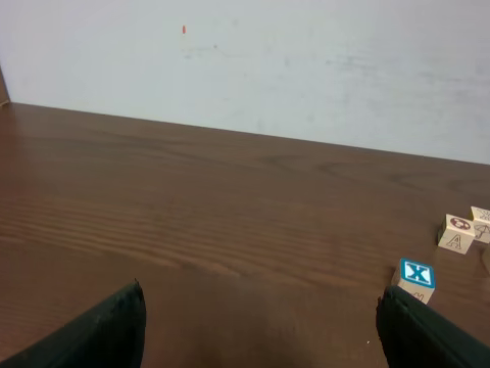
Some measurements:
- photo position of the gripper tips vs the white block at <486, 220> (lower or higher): Lower
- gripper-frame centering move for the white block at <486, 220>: Right by 26.3 centimetres and down by 13.5 centimetres
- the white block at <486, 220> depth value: 38.5 centimetres
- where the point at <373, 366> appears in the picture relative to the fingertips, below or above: Below
